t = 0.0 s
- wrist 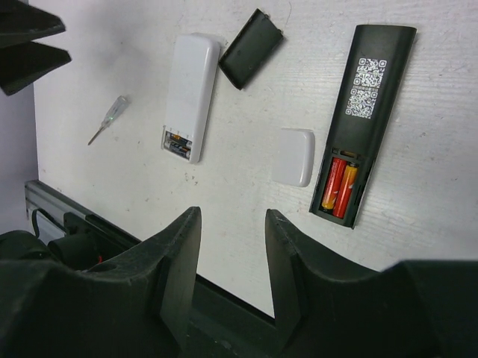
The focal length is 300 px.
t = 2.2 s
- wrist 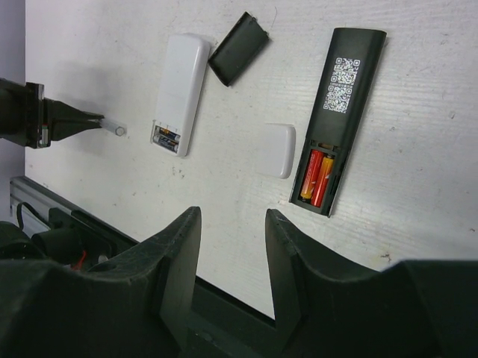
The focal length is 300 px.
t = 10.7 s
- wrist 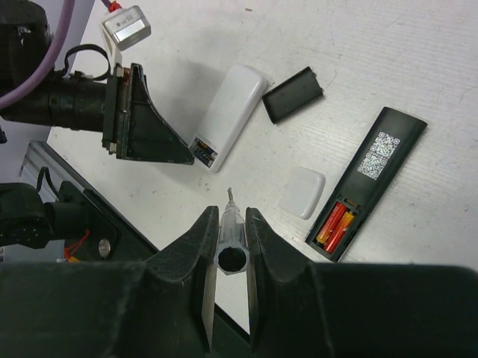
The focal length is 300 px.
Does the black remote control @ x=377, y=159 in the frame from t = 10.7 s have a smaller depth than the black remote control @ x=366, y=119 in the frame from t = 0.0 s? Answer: Nope
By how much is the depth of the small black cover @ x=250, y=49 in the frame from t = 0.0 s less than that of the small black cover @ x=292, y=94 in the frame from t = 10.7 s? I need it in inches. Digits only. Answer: 2.1
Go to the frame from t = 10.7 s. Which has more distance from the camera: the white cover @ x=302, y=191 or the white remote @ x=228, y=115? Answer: white remote
